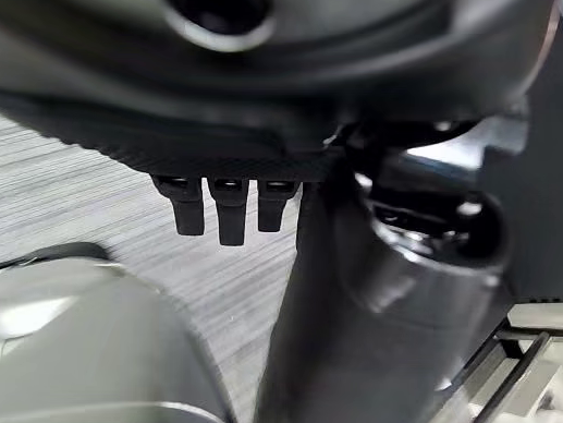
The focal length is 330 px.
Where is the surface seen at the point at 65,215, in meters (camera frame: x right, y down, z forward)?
(-0.354, 0.007, 0.538)

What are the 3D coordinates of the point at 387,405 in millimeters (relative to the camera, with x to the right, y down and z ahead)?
(23, 41, 68)

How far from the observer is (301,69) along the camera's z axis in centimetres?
4.8

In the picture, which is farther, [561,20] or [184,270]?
[184,270]

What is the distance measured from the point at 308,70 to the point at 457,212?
38mm

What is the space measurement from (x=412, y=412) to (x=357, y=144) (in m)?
0.06

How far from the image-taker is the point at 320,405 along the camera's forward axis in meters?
0.07

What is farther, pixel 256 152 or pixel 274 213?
pixel 274 213

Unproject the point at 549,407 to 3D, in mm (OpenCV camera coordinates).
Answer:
(620, 453, 742)

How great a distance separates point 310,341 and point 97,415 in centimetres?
15.4

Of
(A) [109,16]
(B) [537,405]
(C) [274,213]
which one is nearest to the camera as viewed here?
(A) [109,16]

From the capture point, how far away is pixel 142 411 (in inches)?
5.89

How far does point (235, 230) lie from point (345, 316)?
0.14 m

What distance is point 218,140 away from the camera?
6.2 centimetres

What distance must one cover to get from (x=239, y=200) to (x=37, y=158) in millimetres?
558

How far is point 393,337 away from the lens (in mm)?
61

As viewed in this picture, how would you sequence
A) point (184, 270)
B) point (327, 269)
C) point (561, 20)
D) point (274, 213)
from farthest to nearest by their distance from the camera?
point (184, 270), point (561, 20), point (274, 213), point (327, 269)

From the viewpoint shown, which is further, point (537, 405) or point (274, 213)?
point (537, 405)

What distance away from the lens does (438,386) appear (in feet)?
0.22

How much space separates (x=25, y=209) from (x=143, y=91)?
605 millimetres

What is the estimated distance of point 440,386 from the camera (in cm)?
6.7

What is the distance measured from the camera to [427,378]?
0.212ft

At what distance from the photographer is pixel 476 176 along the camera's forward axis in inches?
2.44
